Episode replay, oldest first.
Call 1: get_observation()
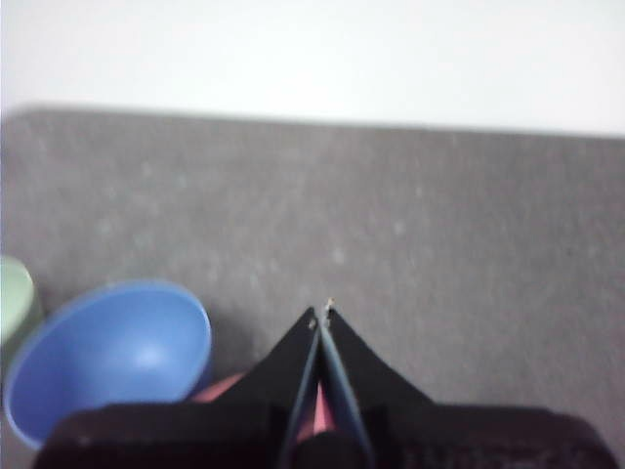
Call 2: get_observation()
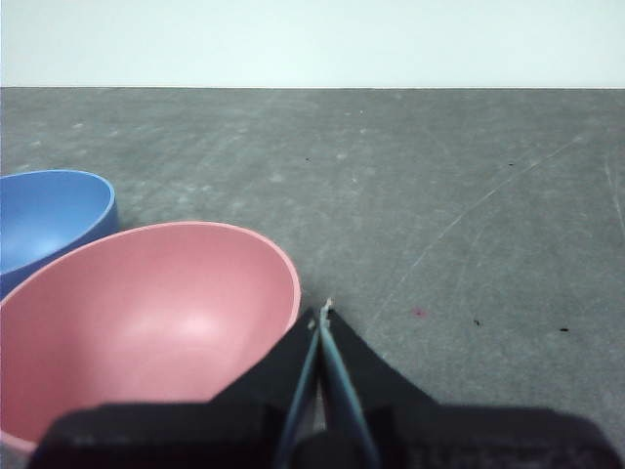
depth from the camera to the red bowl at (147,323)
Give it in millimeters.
264 millimeters
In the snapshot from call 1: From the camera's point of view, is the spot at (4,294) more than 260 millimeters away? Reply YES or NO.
YES
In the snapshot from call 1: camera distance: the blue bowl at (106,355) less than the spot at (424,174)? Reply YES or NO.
YES
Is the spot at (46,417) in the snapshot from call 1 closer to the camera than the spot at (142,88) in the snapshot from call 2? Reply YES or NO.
YES
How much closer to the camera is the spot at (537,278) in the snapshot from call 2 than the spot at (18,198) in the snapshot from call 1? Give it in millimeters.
333 millimeters
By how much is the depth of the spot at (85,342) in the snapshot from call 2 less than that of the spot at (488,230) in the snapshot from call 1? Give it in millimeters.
283 millimeters
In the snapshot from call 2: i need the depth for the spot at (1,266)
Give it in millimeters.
338 millimeters
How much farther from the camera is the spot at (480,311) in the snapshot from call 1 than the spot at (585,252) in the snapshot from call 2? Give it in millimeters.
86 millimeters
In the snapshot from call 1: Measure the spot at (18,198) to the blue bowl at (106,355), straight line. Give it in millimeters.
401 millimeters
